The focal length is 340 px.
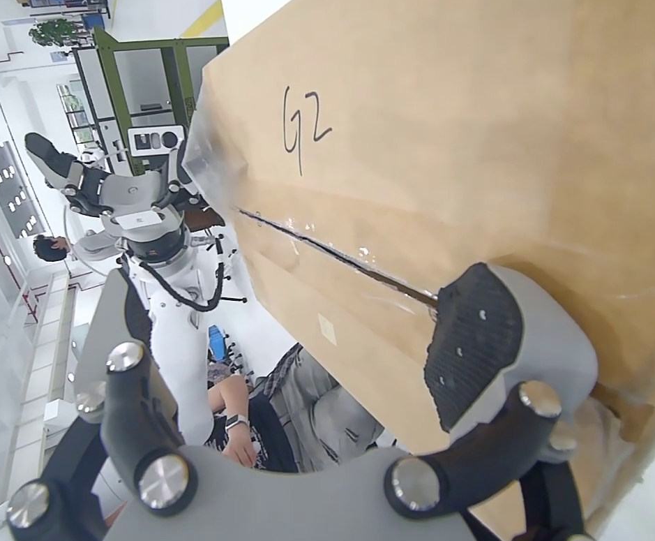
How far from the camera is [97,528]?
0.062 meters

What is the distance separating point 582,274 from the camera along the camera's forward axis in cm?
8.2

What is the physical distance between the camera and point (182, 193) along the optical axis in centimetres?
29.9

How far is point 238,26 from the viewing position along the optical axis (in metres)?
0.502

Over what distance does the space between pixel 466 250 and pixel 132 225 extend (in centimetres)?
30.6

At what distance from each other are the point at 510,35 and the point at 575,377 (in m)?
0.077

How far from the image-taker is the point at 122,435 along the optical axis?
0.206 ft

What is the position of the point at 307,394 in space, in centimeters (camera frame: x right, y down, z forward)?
(-6.9, 40.0, 108.2)

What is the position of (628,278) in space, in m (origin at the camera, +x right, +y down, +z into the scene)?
(0.067, 0.002, 0.075)

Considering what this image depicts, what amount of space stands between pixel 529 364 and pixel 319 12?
0.442 ft

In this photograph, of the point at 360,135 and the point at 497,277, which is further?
the point at 360,135

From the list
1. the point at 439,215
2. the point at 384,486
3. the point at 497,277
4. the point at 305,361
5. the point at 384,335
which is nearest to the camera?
the point at 384,486

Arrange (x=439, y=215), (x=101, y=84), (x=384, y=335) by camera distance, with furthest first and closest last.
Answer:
(x=101, y=84) > (x=384, y=335) > (x=439, y=215)

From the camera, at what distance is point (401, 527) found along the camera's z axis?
5.7 centimetres

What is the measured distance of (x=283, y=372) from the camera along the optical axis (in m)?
1.157

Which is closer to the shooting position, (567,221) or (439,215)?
(567,221)

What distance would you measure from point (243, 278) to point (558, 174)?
3.532 m

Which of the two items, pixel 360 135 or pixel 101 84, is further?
pixel 101 84

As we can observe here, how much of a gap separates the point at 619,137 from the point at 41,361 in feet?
27.730

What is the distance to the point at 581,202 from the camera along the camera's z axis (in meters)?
0.076

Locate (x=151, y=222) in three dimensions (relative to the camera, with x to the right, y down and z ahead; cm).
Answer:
(-17.2, -4.6, 30.8)

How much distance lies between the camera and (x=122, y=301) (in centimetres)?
9.1
